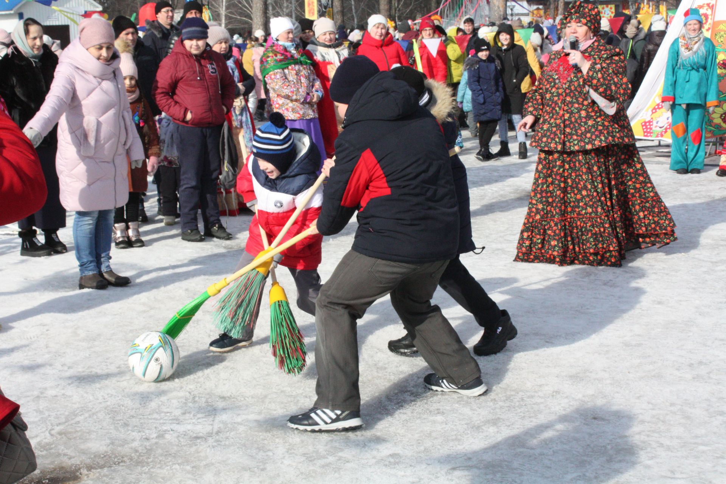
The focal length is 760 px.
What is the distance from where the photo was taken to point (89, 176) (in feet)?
17.9

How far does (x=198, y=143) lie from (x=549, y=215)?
10.1 ft

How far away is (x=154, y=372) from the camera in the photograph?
12.7 ft

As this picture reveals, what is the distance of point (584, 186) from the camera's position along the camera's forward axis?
5824mm

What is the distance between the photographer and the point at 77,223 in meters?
5.50

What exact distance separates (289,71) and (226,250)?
76.5 inches

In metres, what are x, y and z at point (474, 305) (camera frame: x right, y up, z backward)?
(0.61, -0.35, -4.18)

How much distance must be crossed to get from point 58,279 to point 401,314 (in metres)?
3.34

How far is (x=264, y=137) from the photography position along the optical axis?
157 inches

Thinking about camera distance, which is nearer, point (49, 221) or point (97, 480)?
point (97, 480)

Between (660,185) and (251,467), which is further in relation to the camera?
(660,185)

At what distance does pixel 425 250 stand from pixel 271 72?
4.68 m

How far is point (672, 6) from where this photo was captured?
4850cm

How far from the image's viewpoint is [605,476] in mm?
2922

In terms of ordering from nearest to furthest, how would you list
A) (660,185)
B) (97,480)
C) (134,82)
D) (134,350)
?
(97,480)
(134,350)
(134,82)
(660,185)

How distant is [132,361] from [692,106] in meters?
7.85

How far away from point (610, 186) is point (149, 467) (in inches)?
167

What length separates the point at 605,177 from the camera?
5.88 meters

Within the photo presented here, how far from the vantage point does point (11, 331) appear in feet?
15.6

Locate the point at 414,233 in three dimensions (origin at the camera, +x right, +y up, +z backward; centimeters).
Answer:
(22, 3, -322)

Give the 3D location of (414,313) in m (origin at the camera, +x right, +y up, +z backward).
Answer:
(0.24, -0.34, -3.61)

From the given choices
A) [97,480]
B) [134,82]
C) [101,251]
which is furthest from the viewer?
[134,82]

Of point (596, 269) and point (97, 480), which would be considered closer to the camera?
point (97, 480)
